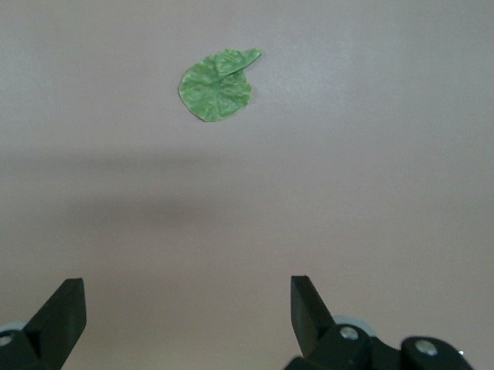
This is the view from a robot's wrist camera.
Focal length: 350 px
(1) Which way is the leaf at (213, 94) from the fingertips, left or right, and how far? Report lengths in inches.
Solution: right 0.6 in
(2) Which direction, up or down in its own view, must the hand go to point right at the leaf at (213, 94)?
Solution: up
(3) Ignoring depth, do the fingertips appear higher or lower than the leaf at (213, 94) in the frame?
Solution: lower
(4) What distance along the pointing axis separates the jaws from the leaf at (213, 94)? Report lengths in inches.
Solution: 17.1 in
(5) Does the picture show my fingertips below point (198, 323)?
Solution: no
